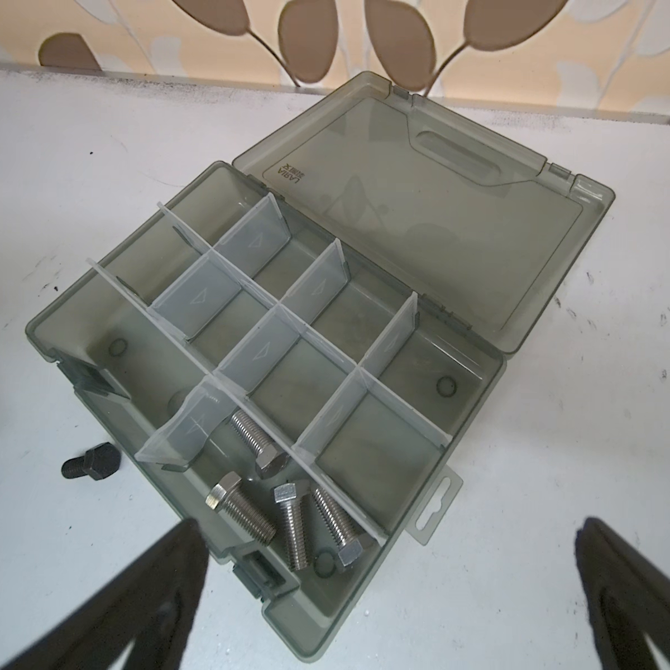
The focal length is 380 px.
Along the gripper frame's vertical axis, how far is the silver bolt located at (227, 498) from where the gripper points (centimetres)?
12.1 cm down

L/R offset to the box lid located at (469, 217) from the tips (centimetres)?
7.7 cm to the right

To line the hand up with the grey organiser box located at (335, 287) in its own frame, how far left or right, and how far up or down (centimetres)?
4.4 cm to the left, 2.8 cm down

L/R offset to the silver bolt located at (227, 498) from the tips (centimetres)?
10.7 cm to the left

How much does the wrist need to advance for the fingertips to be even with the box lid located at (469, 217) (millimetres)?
294 mm

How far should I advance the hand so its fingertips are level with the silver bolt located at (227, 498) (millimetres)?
113 mm

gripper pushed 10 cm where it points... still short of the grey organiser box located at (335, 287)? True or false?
true

